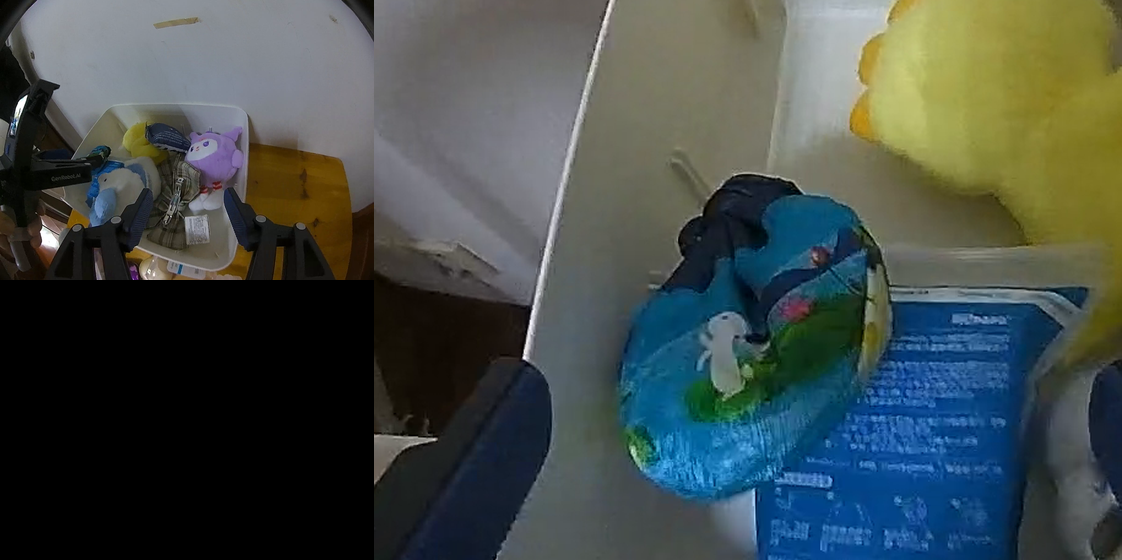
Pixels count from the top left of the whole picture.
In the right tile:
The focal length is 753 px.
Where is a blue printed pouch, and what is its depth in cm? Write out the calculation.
Pixel: (751, 362)
Endpoints: (670, 492), (834, 201)
Size in the image = sqrt((834 - 670)^2 + (492 - 201)^2) = 334 px
Real size: about 6.6 cm
Distance from the camera = focal length * real size / size in the image = 753 * 6.6 / 334 = 14.9 cm
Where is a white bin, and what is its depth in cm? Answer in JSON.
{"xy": [579, 276], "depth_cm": 14.7}
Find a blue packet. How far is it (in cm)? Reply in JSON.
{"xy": [895, 484], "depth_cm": 14.8}
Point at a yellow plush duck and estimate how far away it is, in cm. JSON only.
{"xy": [1030, 104], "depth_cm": 17.6}
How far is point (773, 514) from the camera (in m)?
0.152
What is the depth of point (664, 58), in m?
0.181
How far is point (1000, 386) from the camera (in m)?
0.152
